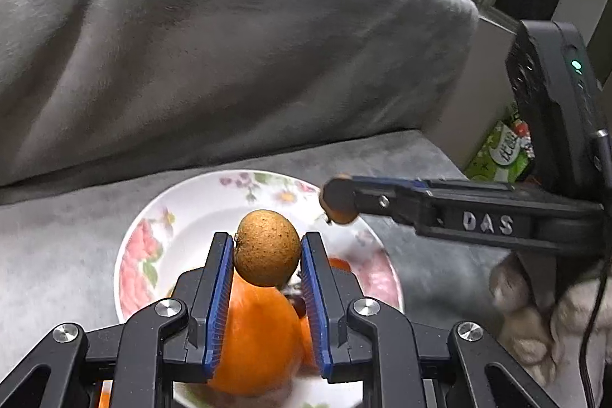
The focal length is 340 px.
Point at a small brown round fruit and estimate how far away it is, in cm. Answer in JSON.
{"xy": [266, 253], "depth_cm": 12.1}
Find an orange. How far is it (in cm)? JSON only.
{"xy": [263, 341], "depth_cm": 12.7}
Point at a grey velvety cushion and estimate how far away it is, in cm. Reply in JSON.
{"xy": [43, 49], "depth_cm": 15.9}
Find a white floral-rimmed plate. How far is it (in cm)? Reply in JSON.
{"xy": [169, 235], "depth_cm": 21.2}
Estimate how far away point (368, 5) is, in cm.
26.6
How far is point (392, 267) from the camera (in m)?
0.22
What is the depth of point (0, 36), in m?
0.14
